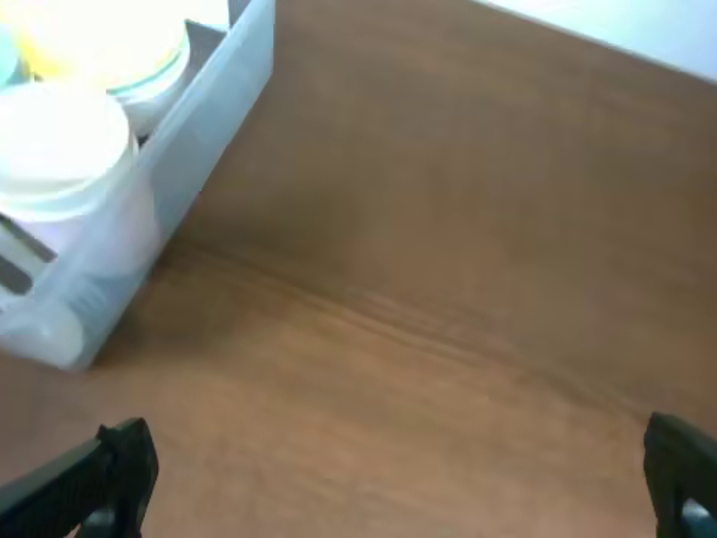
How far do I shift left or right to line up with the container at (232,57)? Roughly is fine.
4 in left.
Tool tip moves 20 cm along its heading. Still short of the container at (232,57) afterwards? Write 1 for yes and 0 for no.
1
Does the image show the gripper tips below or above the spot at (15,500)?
Above.
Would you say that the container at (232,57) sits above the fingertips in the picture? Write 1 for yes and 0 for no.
1.
